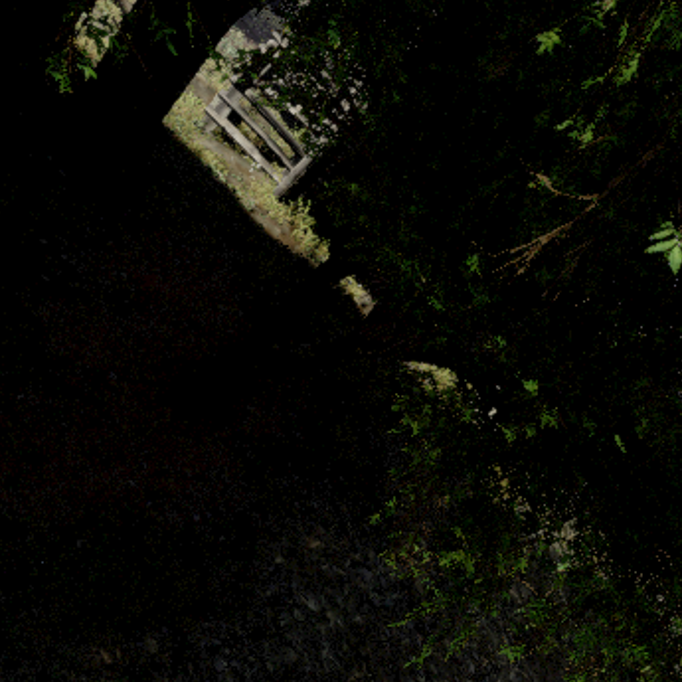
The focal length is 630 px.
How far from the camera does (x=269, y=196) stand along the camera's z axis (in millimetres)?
14904

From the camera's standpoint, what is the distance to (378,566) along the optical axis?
9.67 meters

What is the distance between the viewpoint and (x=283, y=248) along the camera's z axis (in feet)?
45.2

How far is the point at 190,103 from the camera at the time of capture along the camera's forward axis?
15.4 m

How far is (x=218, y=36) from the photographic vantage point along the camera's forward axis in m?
10.4

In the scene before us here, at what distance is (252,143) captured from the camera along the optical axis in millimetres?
16878
